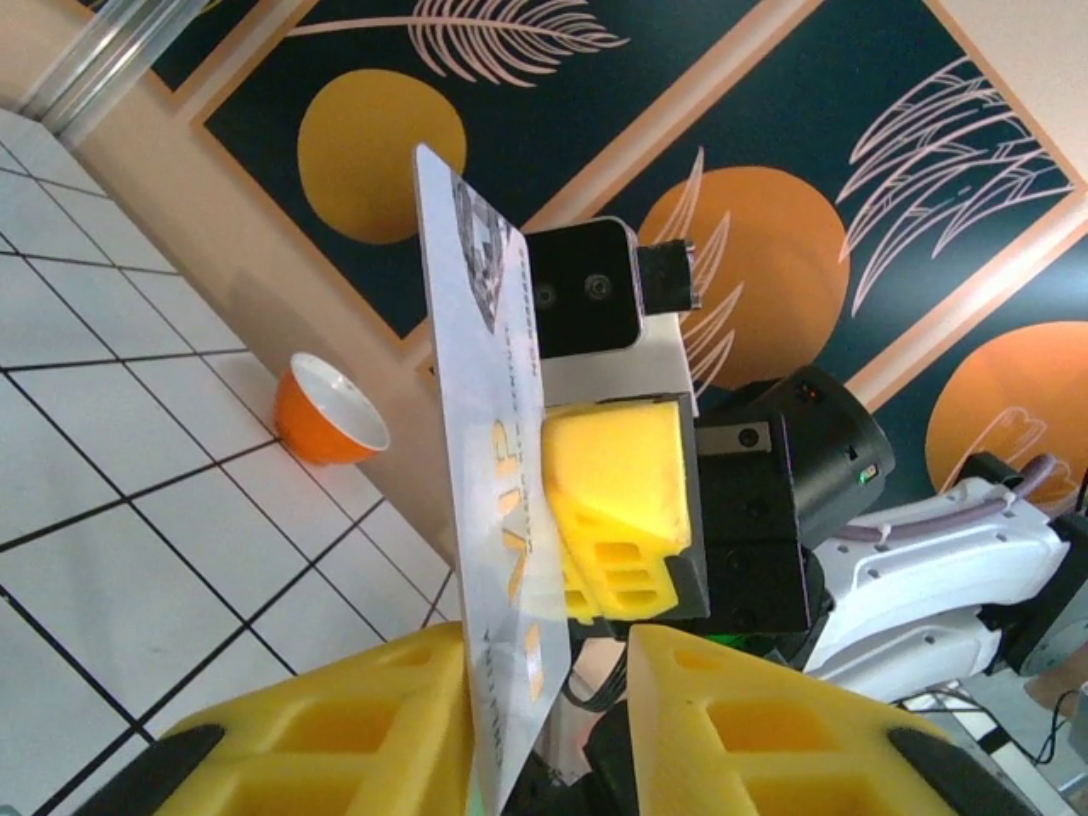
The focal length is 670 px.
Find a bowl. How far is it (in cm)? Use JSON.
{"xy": [327, 420], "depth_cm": 54.9}
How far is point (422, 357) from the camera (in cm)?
71.7
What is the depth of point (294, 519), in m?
0.513
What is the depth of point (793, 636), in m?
0.185
